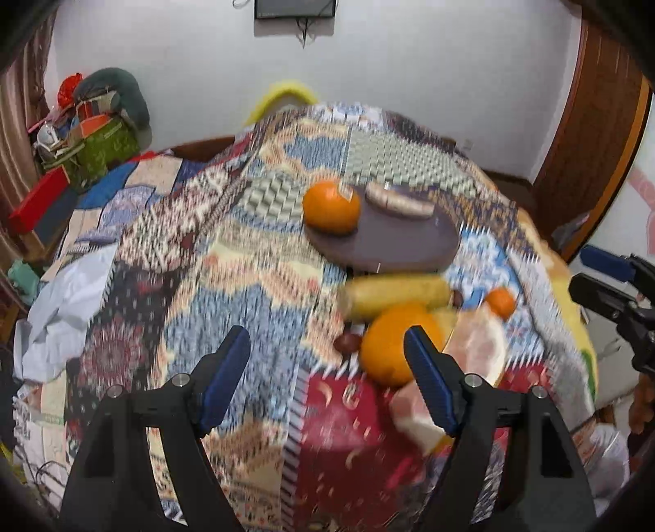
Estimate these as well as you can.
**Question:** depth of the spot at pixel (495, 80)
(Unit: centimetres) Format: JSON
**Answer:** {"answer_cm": 104.6}

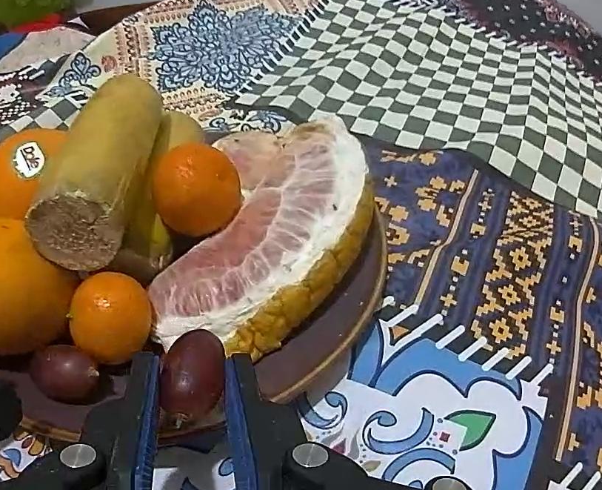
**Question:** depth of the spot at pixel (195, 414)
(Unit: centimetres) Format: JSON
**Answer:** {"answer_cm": 11.3}

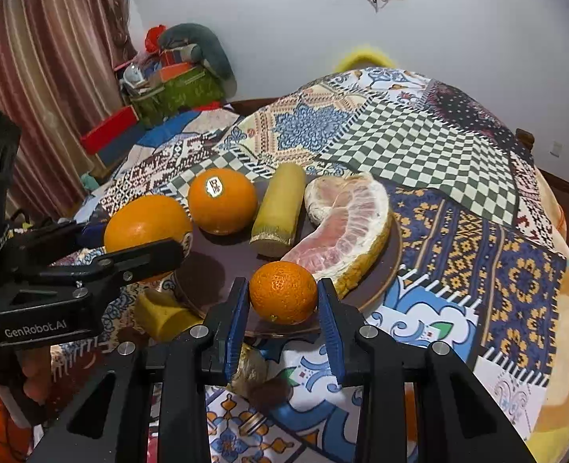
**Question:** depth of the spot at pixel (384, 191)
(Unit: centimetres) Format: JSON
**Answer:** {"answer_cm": 17.9}

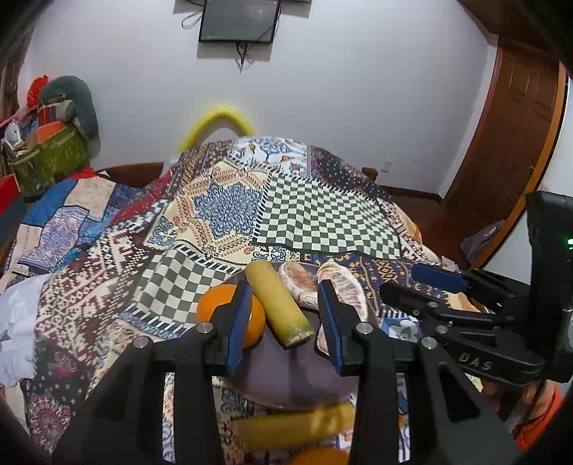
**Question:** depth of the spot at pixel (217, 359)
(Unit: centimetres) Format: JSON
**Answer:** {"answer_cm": 6.3}

